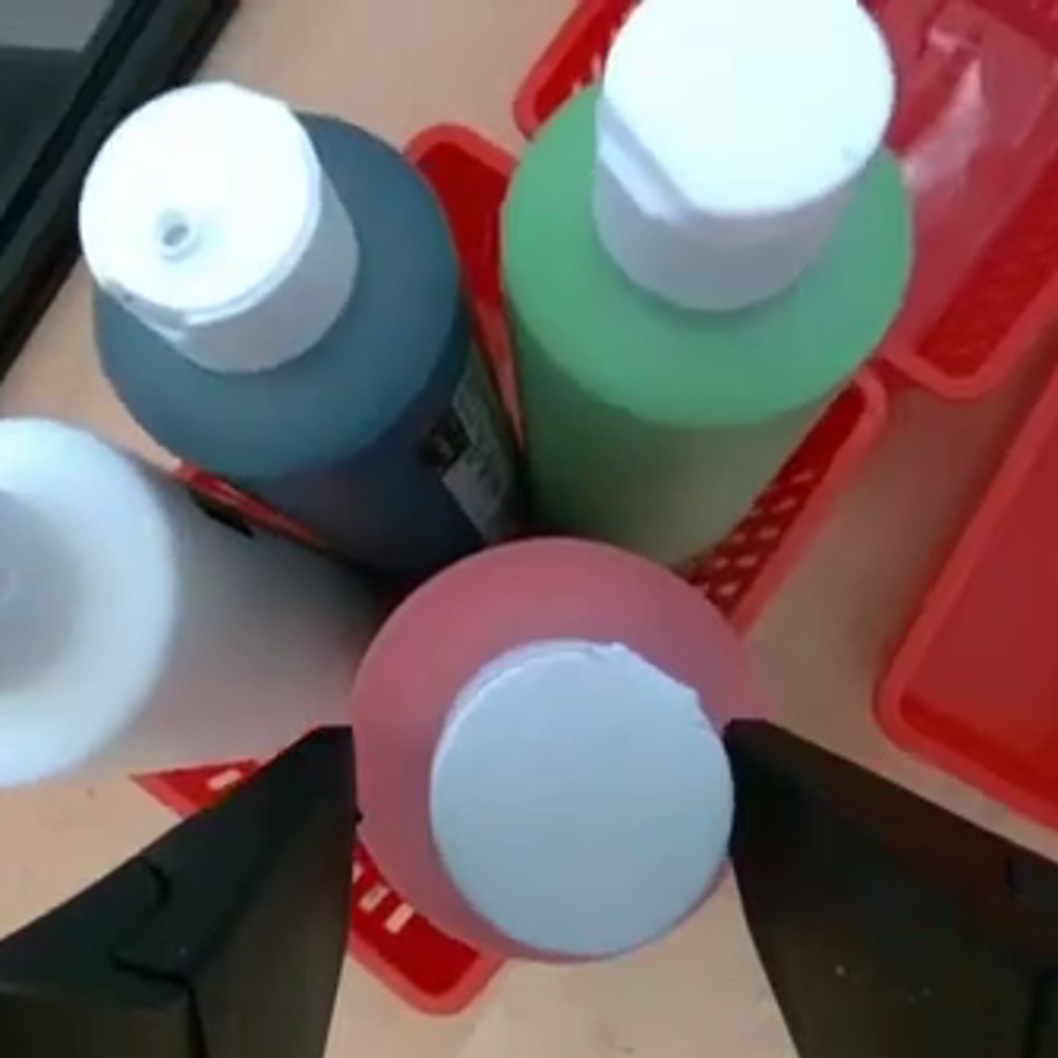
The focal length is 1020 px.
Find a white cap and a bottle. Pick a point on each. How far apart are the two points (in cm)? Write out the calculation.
White cap: pixel (747, 96), depth ≈ 9.0 cm
Bottle: pixel (4, 587), depth ≈ 11.0 cm
Difference across the image ≈ 8.6 cm
Depth difference = 11.0 − 9.0 = 2.0 cm
Distance = √(difference across the image² + depth difference²) = √(8.6² + 2.0²) = 8.8 cm
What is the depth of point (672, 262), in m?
0.10
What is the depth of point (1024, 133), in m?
0.24
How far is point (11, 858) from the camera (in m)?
0.27
